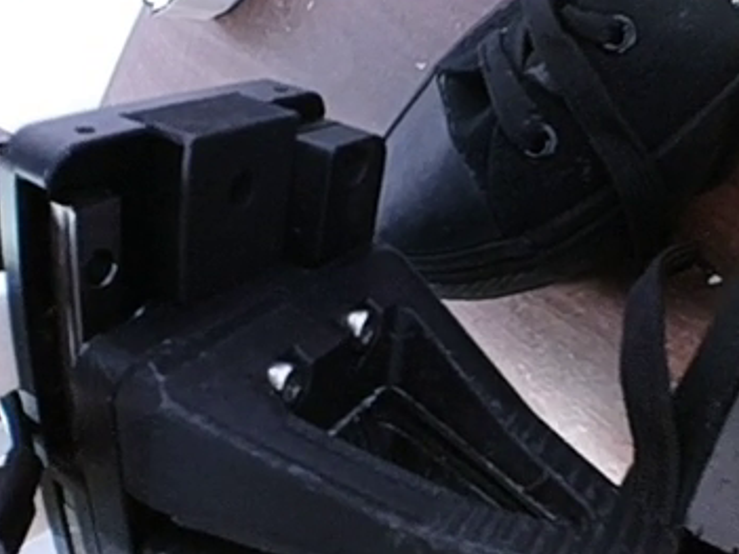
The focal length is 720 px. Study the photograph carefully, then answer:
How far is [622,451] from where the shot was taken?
0.181 metres

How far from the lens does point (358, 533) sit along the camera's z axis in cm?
8.9

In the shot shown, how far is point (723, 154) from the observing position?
0.161m

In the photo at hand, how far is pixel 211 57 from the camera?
1.544 feet

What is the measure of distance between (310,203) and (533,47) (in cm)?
7.9

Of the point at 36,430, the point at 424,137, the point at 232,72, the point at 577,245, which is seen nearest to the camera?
the point at 36,430

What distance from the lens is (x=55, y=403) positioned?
105mm

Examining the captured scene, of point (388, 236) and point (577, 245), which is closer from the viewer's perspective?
point (577, 245)

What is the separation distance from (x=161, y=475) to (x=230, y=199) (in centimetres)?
4.2

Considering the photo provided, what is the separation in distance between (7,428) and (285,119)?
0.069 metres

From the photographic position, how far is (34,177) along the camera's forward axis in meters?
0.087

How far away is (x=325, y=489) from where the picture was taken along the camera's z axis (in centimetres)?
8.8

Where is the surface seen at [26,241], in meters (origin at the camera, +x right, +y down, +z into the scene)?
(-0.049, -0.005, 0.093)

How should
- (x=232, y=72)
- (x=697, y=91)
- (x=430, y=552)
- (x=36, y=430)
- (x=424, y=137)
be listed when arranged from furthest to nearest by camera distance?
(x=232, y=72), (x=424, y=137), (x=697, y=91), (x=36, y=430), (x=430, y=552)

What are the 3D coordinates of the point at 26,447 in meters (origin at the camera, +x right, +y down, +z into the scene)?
(-0.057, 0.027, 0.106)

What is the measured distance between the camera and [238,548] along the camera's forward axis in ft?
0.339

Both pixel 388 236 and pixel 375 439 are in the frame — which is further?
pixel 388 236

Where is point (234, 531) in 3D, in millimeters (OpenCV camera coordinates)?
(-19, 34, 93)

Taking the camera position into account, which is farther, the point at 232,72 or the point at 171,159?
the point at 232,72

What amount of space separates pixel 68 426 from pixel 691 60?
0.146 metres

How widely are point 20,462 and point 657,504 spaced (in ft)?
0.325

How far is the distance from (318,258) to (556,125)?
0.244ft

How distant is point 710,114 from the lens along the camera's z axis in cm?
15.0
